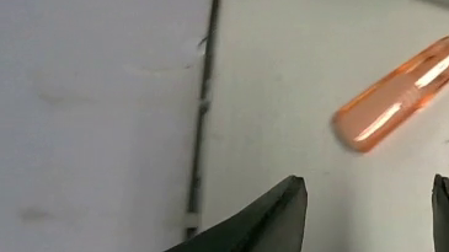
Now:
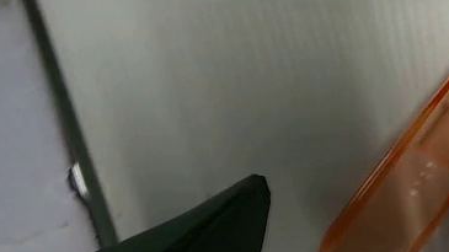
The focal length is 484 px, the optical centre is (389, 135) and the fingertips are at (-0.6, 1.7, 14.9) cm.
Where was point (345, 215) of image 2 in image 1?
[355, 100]
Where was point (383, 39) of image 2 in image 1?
[403, 18]
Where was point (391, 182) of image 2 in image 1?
[388, 87]
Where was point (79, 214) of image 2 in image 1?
[198, 63]
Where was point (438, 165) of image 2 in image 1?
[414, 86]
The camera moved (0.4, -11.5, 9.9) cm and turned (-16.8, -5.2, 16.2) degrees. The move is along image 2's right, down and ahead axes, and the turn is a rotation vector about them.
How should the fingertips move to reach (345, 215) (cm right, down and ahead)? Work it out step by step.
Match in image 1: (355, 100)
Lens distortion: small
With the camera's turn undone = (355, 100) rotated by (16.8, 5.2, -16.2) degrees = (368, -42)
Disparity in y = -42 - 215 = -257 px
Pixels from centre = -42 - 135 = -177 px
Depth = (focal length × move down - pixels from centre × move ahead) / disparity = (484 × (-11.5) - (-177) × 9.9) / (-257) = (-5566 - (-1752.3)) / (-257) = -3813.7 / (-257) = 14.8 cm
Right of the camera = (x - centre x) × depth / focal length = (345 - 389) × 14.8 / 484 = -1.3 cm
Down from the camera = (y - centre y) × depth / focal length = (215 - 135) × 14.8 / 484 = 2.4 cm
From the fingertips = (right, down, depth) - fingertips = (-1.3, 2.4, 14.8) - (-0.6, 1.7, 14.9) = (-0.7, 0.7, -0.1) cm
Is that point where the fingertips would close? yes
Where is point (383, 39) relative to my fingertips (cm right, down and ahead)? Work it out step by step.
Match in image 1: (403, 18)
Lens distortion: small
With the camera's turn undone = (403, 18) rotated by (16.8, 5.2, -16.2) degrees = (392, -153)
Disparity in y = -153 - 39 = -192 px
Pixels from centre = -153 - 135 = -288 px
Depth = (focal length × move down - pixels from centre × move ahead) / disparity = (484 × (-11.5) - (-288) × 9.9) / (-192) = (-5566 - (-2851.2)) / (-192) = -2714.8 / (-192) = 14.1 cm
Right of the camera = (x - centre x) × depth / focal length = (383 - 389) × 14.1 / 484 = -0.2 cm
Down from the camera = (y - centre y) × depth / focal length = (39 - 135) × 14.1 / 484 = -2.8 cm
From the fingertips = (right, down, depth) - fingertips = (-0.2, -2.8, 14.1) - (-0.6, 1.7, 14.9) = (0.4, -4.5, -0.8) cm
Is that point where the fingertips would close? no
